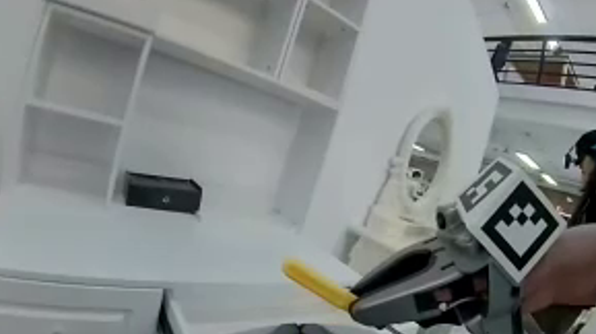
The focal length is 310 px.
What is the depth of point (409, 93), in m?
1.59
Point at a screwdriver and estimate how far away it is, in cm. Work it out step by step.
Location: (318, 277)
Edges: (283, 262), (351, 305)
Span in pixels = √((351 − 283)² + (305 − 262)²) = 80 px
Physical span ≈ 7.4 cm
Distance = focal length × physical span ÷ span in pixels = 310 × 7.4 ÷ 80 = 28.7 cm
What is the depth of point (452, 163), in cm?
200.7
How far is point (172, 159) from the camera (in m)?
1.02
